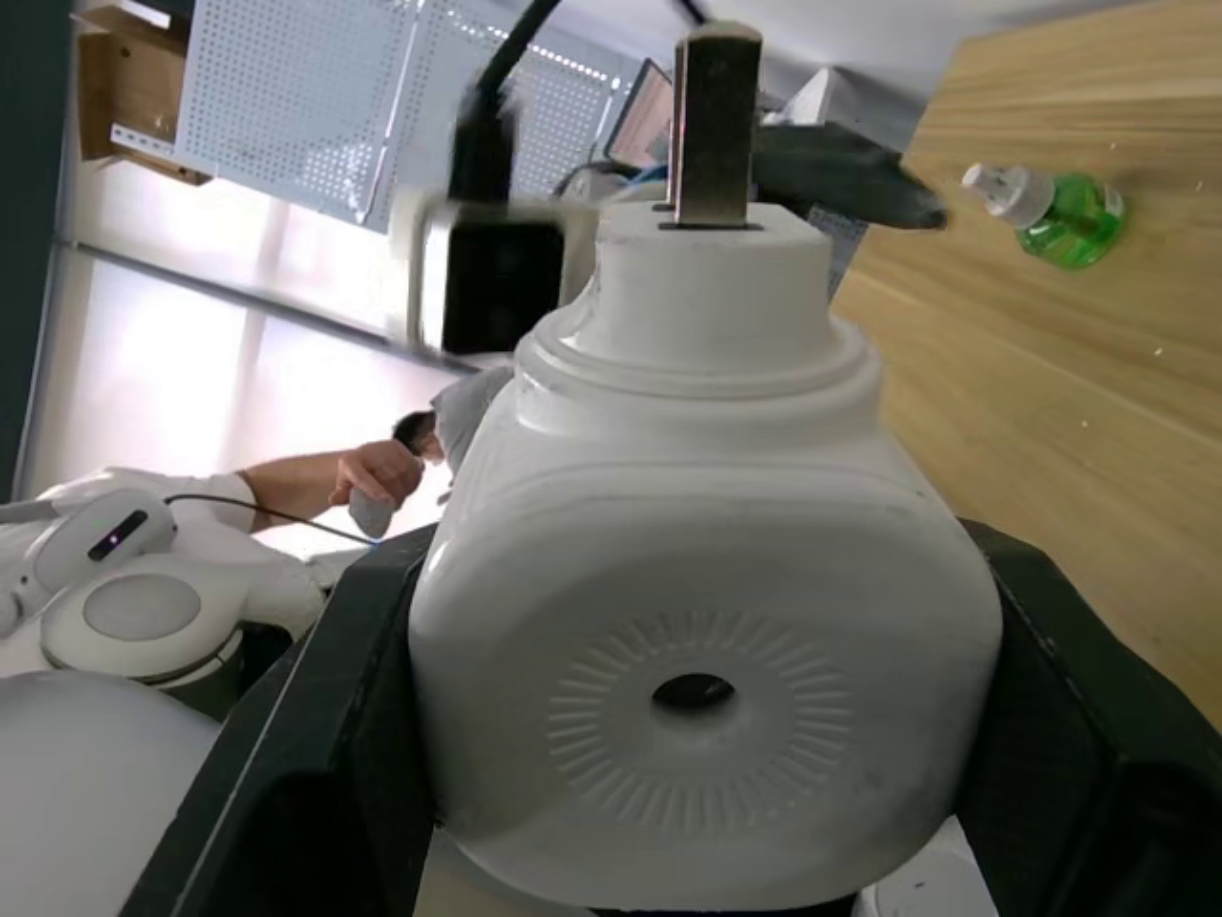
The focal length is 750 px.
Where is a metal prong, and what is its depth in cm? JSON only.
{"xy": [722, 52], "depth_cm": 6.8}
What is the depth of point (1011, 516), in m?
0.420
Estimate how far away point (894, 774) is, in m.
0.074
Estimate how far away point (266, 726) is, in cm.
6.0
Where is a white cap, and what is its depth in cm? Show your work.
Pixel: (1016, 191)
Endpoints: (970, 168), (1048, 209)
Span in pixels = √((1048 - 970)² + (209 - 168)²) = 88 px
Actual span ≈ 4.6 cm
Distance from the camera = focal length × actual span / span in pixels = 750 × 4.6 / 88 = 39.2 cm
